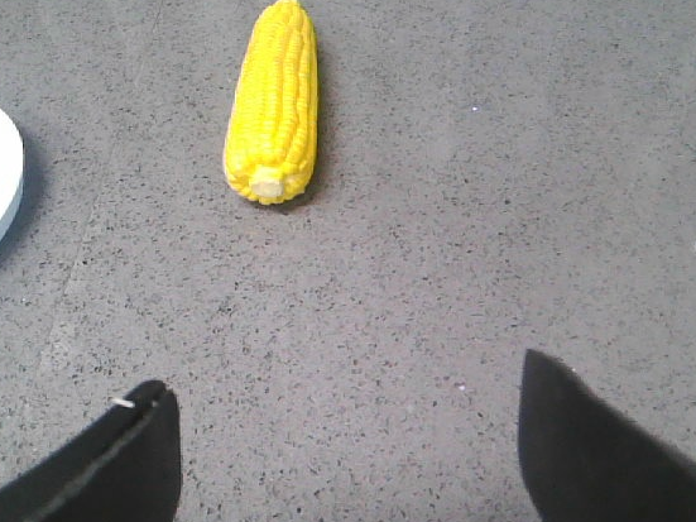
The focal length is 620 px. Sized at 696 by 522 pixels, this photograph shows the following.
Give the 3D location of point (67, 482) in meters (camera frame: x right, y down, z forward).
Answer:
(-0.036, 0.028, 0.080)

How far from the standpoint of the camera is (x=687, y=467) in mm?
81

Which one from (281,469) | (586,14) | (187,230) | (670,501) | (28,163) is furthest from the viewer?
(586,14)

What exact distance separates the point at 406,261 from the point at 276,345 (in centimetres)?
8.2

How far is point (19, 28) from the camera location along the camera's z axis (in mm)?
454

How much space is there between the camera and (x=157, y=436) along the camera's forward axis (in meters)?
0.103

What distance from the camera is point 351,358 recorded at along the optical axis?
29.6cm

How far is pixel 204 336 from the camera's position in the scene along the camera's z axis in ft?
0.995

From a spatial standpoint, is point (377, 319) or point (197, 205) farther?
point (197, 205)

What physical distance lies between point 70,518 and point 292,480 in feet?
0.652

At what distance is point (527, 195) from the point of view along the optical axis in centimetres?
35.5

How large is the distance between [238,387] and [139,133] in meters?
0.188

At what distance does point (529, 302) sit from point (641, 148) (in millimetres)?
137

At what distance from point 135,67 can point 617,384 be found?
0.357 metres

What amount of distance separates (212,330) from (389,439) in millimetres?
100

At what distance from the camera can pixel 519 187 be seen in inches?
14.11

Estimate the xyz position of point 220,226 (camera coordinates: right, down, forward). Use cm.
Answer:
(-7.1, -1.9, 34.4)

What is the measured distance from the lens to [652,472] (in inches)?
3.13

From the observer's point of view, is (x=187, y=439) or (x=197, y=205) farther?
(x=197, y=205)

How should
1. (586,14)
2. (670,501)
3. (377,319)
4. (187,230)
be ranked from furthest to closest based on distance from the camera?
(586,14) > (187,230) > (377,319) > (670,501)

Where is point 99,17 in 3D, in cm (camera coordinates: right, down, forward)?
(-18.5, -18.2, 46.2)

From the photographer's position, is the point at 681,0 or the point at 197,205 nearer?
the point at 197,205

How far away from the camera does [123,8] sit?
469 mm
